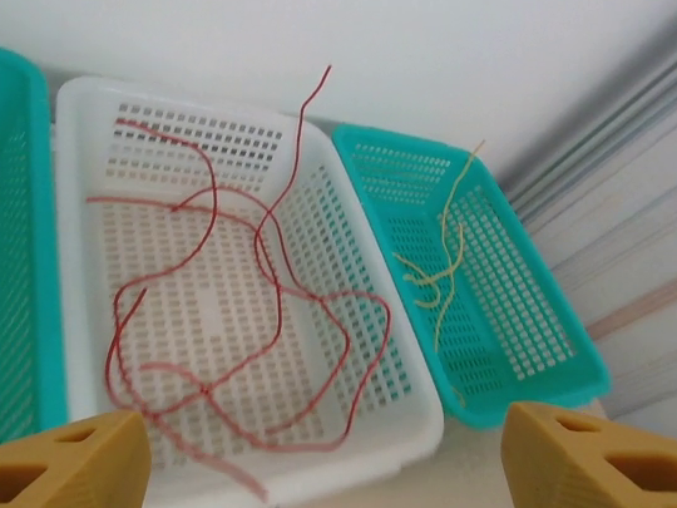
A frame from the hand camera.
Q: How much extra distance from the camera does the spot at (563, 134) have compared with the spot at (448, 208)? Round it. Say it as you would aloud.
A: twelve centimetres
Q: Figure out whether the spot at (482, 374) or the spot at (241, 282) is nearer the camera.
A: the spot at (241, 282)
Q: I need to know which is nearer the camera, the spot at (242, 69) or the spot at (409, 443).
A: the spot at (409, 443)
